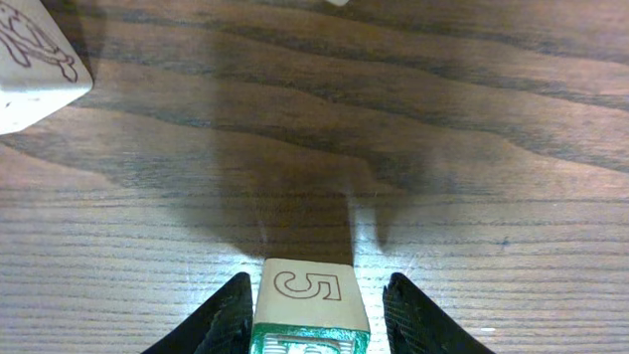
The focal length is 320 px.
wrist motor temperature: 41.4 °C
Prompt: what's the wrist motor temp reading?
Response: 41.4 °C

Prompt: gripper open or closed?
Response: Partly open, around a block

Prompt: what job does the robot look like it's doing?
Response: It looks like it's picking up or placing a block marked with a number.

Prompt: what's the real distance point (37, 248) to the point seen at (313, 289)
Response: Around 9.1 cm.

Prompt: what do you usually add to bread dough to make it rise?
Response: Yeast

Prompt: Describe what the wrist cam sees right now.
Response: A dark brown wood-grain surface seen from above, with two black gripper fingers at the bottom edge. Between them is a pale block with a 5 outlined on one face and a green face below it. Part of another white block with a line drawing is at the upper left, and a bit of something white shows at the top edge.

